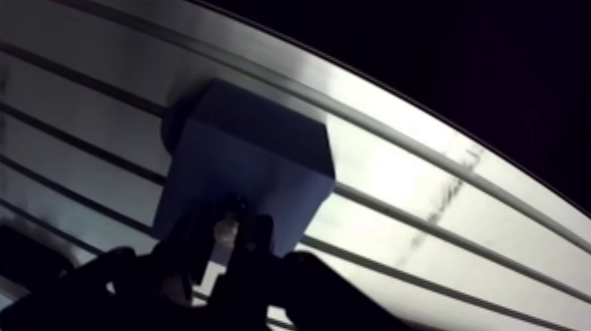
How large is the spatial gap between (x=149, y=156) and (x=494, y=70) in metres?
0.957

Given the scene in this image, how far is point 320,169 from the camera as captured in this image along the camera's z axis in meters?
0.181

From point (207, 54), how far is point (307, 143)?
8.8 centimetres

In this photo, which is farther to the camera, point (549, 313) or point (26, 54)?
point (549, 313)

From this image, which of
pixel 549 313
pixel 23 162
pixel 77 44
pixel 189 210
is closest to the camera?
pixel 189 210

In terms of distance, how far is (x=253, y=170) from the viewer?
0.176m

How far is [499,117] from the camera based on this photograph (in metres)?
0.976

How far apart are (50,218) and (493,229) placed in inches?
14.64

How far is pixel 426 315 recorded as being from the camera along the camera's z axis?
12.60 inches

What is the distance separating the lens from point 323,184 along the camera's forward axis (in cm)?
18.0

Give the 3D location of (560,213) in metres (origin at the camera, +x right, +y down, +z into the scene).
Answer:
(0.222, 0.038, 0.264)

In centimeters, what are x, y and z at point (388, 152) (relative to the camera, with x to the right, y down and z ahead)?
(6.0, -0.8, 24.7)

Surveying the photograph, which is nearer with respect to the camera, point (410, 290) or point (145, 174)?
point (145, 174)

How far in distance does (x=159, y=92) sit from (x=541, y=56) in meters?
1.053

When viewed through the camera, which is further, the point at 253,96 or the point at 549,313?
the point at 549,313

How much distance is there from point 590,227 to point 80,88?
433mm

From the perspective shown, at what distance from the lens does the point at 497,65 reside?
0.911 m

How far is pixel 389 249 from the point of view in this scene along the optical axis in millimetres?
283

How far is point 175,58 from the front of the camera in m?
0.223

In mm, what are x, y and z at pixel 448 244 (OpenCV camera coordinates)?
(120, 61, 281)

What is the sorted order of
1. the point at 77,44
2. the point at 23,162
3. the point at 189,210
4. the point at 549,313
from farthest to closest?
the point at 549,313 > the point at 23,162 > the point at 77,44 > the point at 189,210

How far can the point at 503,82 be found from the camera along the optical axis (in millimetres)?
931

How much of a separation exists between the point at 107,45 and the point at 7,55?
93 millimetres
